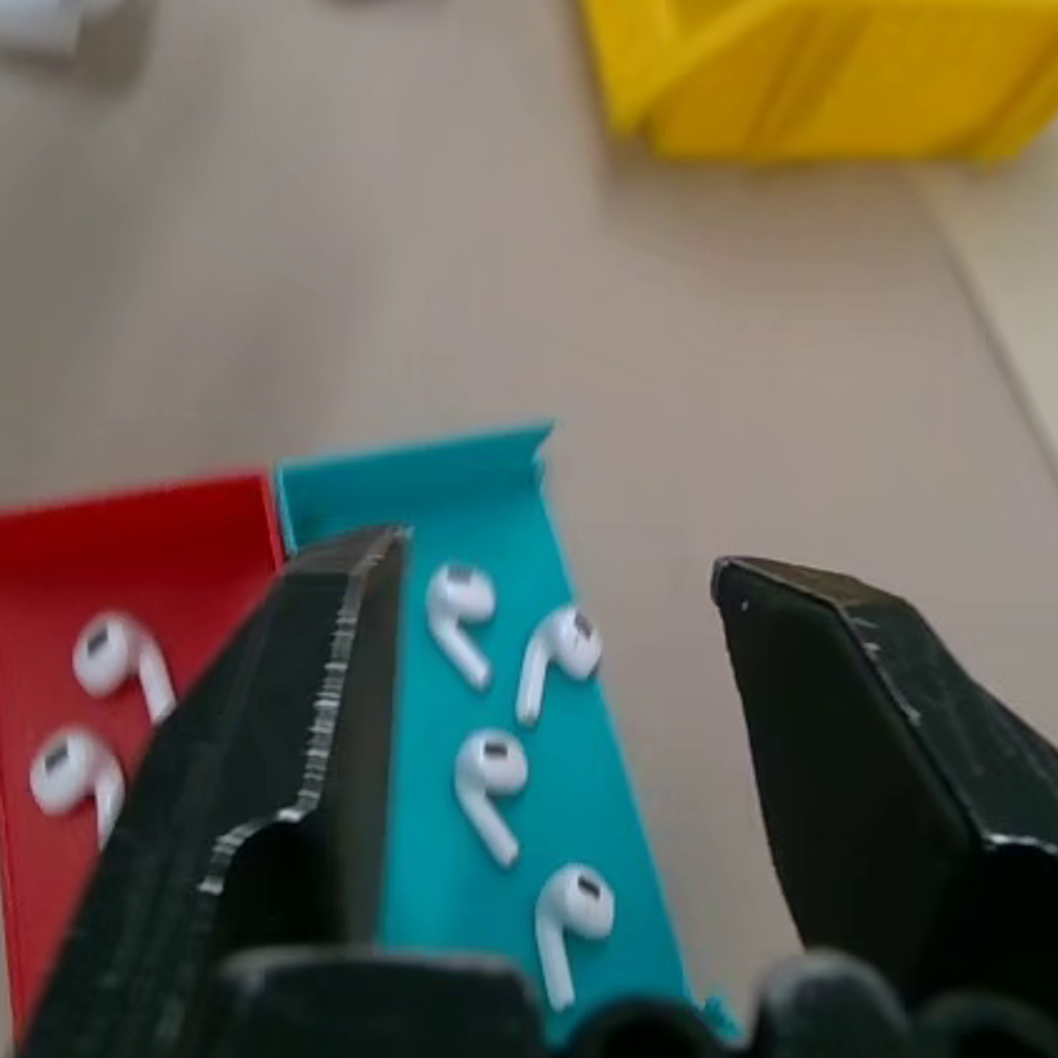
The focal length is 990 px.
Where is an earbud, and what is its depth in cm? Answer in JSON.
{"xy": [569, 639], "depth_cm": 24.7}
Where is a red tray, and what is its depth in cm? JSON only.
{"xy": [186, 554], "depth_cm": 24.0}
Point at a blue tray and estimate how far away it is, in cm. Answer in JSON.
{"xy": [468, 501], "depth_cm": 26.2}
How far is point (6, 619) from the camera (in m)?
0.231
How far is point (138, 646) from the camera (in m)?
0.227
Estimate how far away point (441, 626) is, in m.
0.246
